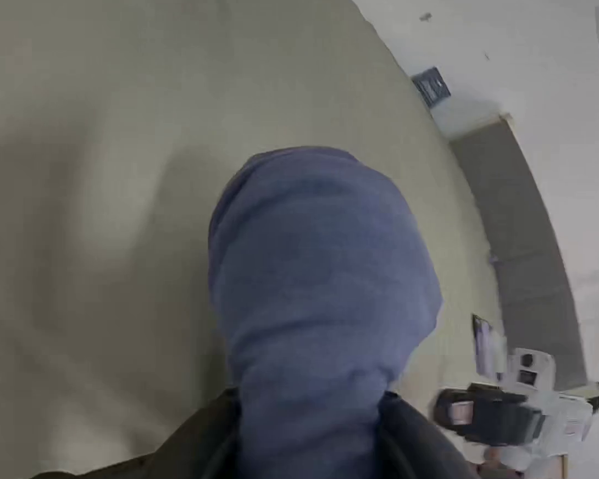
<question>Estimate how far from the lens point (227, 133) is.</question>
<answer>About 184 millimeters</answer>
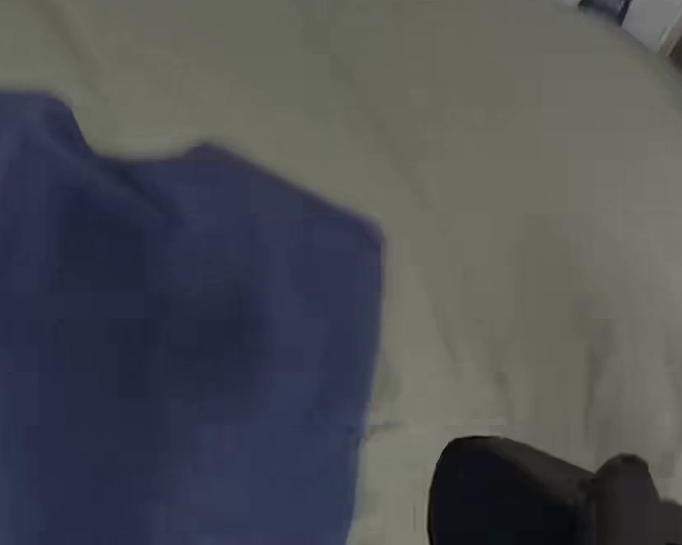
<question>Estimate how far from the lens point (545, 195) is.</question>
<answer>About 443 millimeters</answer>
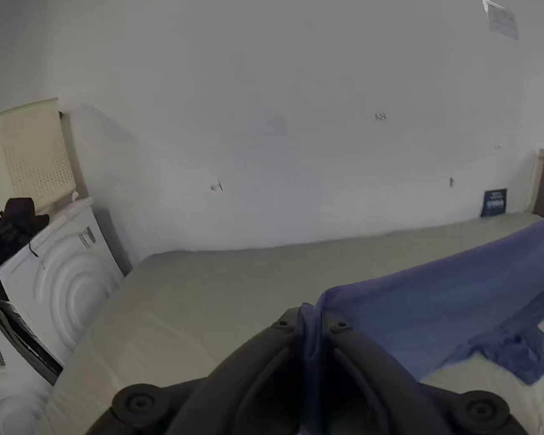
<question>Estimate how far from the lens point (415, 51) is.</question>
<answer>About 595 millimeters</answer>
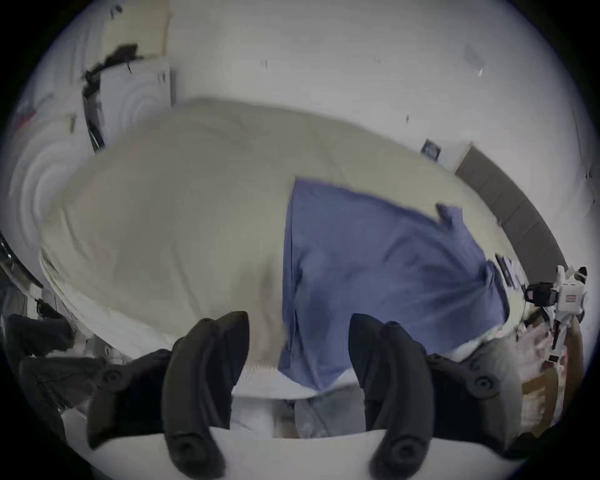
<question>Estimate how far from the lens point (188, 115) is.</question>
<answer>About 505 millimeters</answer>
